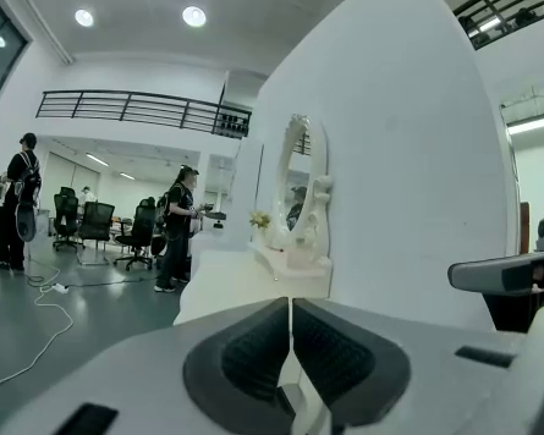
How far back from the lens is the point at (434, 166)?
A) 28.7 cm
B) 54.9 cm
A
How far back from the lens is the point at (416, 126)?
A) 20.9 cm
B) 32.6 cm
B
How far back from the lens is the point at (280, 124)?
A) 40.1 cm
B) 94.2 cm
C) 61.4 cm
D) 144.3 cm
D
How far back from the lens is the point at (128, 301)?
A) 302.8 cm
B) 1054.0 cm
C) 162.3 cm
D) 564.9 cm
C
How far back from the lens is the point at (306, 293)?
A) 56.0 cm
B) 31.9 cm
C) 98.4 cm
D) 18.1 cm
A
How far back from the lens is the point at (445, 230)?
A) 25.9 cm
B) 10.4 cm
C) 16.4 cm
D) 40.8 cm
A
